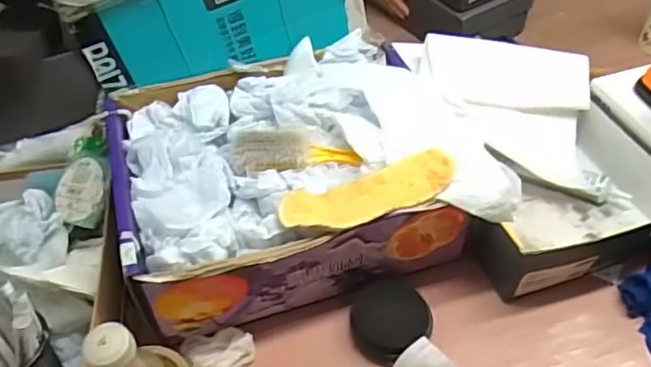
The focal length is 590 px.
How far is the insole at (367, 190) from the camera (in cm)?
65.2
